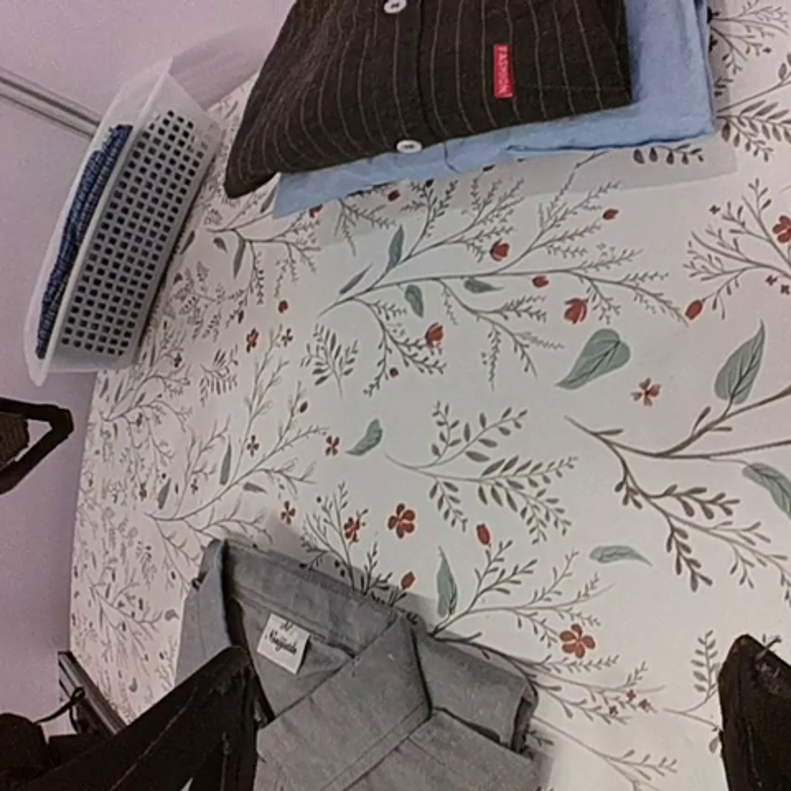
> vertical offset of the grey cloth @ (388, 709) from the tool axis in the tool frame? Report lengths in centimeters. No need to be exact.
13 cm down
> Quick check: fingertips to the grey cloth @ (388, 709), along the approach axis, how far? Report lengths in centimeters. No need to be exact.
around 8 cm
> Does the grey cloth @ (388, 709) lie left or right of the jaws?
left
